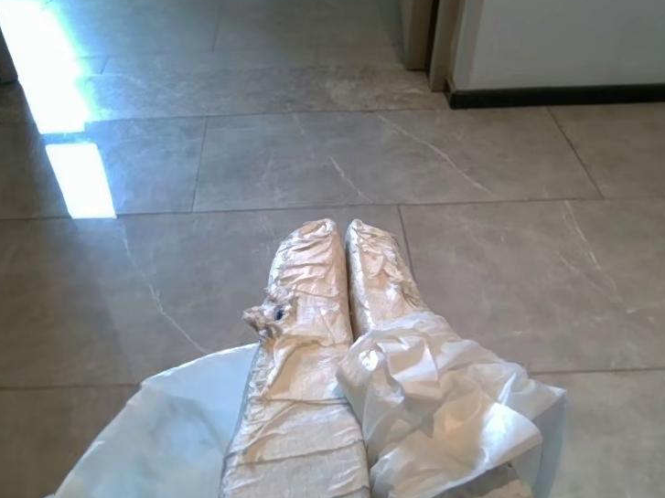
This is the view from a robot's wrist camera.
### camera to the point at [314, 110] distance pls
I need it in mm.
1473

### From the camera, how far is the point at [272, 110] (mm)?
1472

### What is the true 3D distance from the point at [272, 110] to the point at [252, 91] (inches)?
4.5

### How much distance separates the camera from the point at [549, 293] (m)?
1.027

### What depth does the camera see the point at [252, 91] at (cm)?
154.5

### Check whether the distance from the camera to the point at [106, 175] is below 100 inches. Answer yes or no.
yes

